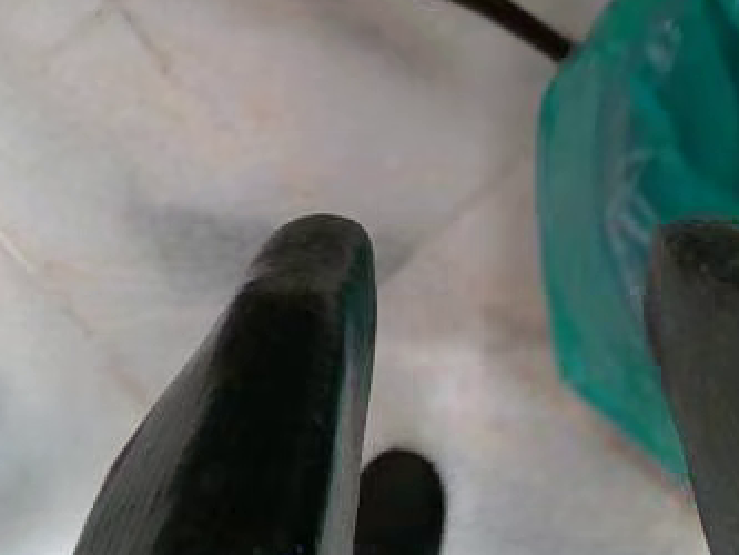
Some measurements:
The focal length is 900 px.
**From the camera's point of view, is pixel (1, 98) or pixel (249, 376) farther away?**
Pixel (1, 98).

**I need the actual distance from pixel (249, 376) to pixel (214, 160), not the on-screen one. (Unit: cm) Round it.**
About 65 cm.

**Of pixel (427, 347) and pixel (677, 229), which one is farther from the camera?**
Pixel (427, 347).

**Find the distance between pixel (677, 229) and pixel (1, 98). (Unit: cm) Round it.**
About 71 cm.

